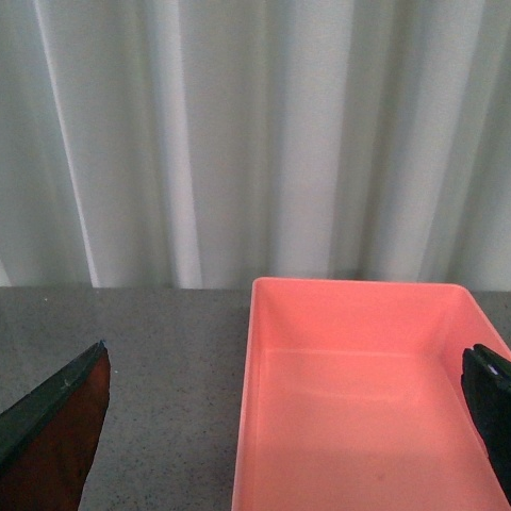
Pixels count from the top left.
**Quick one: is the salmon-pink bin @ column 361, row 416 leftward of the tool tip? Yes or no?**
no

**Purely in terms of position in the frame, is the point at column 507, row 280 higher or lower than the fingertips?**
higher

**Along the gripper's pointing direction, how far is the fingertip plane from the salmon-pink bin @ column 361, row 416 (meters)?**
0.234m

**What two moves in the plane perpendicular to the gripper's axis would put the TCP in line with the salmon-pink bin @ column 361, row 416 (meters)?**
0.118m right, 0.304m down

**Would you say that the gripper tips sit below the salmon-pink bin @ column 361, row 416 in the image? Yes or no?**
no

